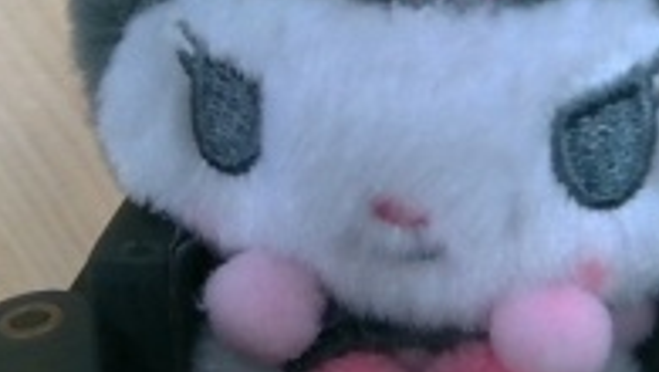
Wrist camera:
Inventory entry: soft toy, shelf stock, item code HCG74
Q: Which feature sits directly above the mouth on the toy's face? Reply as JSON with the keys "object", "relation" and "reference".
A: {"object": "pink nose", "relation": "above", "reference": "mouth"}
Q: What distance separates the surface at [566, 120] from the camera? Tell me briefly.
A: 6 cm.
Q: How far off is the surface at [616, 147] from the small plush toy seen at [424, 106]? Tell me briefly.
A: Somewhere around 2 cm.
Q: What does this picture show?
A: It is a close-up of a fluffy toy with a white face, dark stitched eyes and pink pom-poms, with black parts and a light wood-like surface to the left.
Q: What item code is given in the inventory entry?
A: The item code is HCG74.
